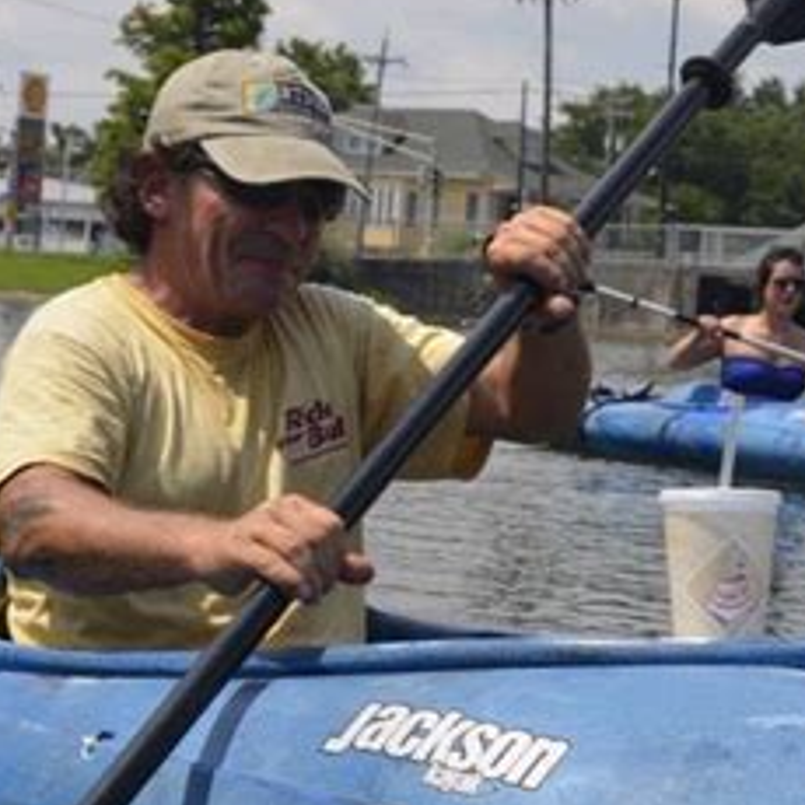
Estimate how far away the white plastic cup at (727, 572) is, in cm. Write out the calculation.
Opposite edges: (719, 486), (719, 639)
Physical size ≈ 34.5 cm
Size in pixels = 639 - 486 = 153 px
Focal length ≈ 2420 px
Distance = focal length × physical size / size in pixels = 2420 × 34.5 / 153 = 545.7 cm
